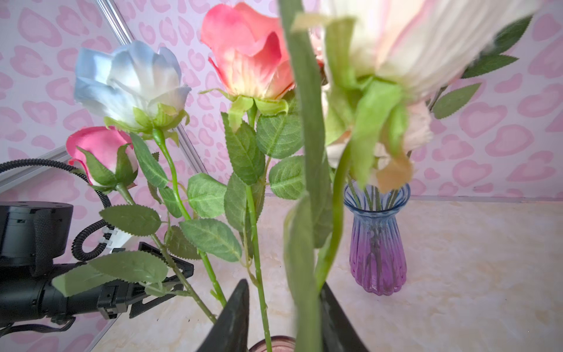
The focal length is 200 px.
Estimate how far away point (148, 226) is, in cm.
17.7
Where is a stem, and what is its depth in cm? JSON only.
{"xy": [120, 187], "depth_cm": 18.5}
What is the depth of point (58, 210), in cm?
23.9
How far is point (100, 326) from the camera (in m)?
0.57
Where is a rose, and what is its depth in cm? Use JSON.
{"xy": [98, 147], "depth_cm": 17.4}
